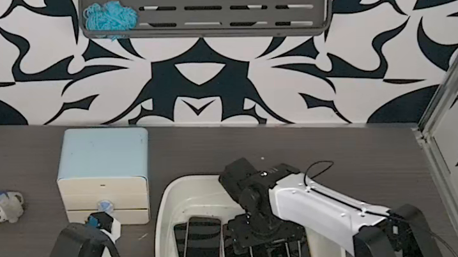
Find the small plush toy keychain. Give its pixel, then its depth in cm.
(5, 208), 100.9 cm
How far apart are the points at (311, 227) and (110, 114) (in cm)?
70.8
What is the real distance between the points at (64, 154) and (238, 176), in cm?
35.6
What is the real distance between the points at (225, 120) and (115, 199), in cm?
42.3
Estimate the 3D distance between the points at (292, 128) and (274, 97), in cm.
10.3
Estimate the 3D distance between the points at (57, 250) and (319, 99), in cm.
84.5
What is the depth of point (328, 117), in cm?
125.4
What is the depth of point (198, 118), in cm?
124.3
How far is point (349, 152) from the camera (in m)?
1.257
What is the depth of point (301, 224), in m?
0.699
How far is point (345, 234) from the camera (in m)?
0.598
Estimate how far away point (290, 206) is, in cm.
69.4
